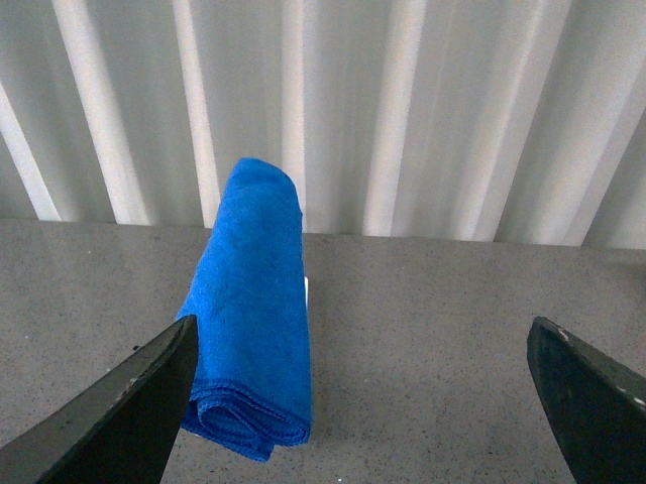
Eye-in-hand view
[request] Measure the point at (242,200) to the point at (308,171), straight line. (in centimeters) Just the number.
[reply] 22.1
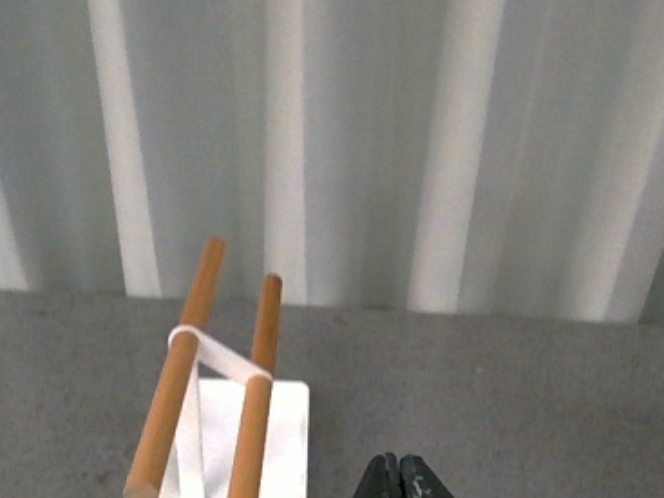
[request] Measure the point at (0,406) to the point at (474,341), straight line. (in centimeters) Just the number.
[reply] 40.7
